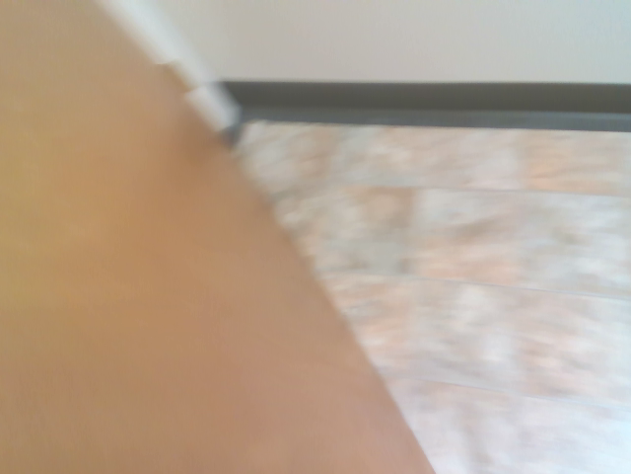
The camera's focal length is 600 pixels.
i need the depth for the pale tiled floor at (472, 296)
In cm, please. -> It's about 114.9 cm away.
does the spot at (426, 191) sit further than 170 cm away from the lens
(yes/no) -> No.
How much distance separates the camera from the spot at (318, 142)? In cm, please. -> The depth is 134.8 cm.
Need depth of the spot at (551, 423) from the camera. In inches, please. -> 41.3 in from the camera.
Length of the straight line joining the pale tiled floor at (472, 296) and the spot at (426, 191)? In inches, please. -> Best guess: 9.7 in.
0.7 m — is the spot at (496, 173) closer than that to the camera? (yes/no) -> No.
